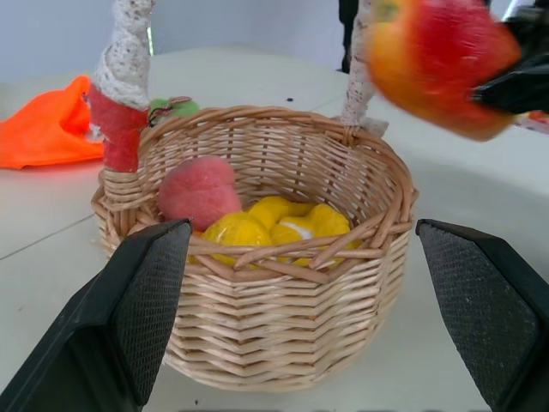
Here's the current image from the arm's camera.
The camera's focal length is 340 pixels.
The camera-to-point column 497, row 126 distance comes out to 17 centimeters.
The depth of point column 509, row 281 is 6 centimeters.
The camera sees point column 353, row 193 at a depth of 28 centimeters.
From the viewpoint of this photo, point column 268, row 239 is 20 centimeters away.
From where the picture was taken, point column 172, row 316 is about 9 centimeters away.
